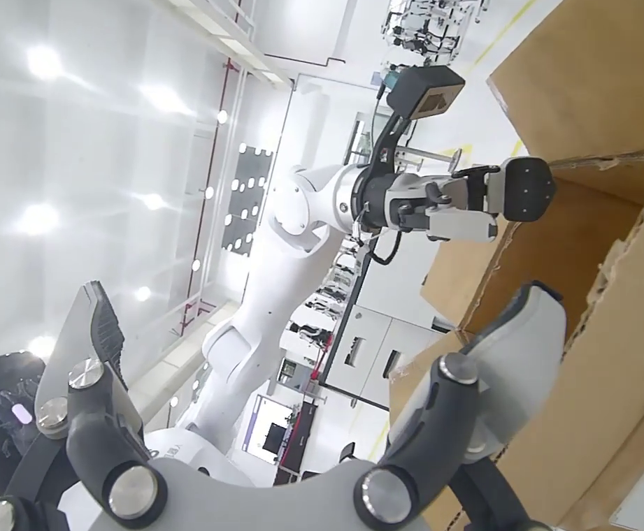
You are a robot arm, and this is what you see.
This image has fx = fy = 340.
**Find how much deeper the spot at pixel x=8, y=331 is than the spot at pixel x=26, y=129 in this image. (in metres)**
~0.43 metres

**Estimate depth: the spot at pixel x=164, y=70. (in metres)**
~3.92 metres

**Which of the spot at pixel x=146, y=354 and the spot at pixel x=339, y=342 is at the greater distance from the camera?**
the spot at pixel x=146, y=354

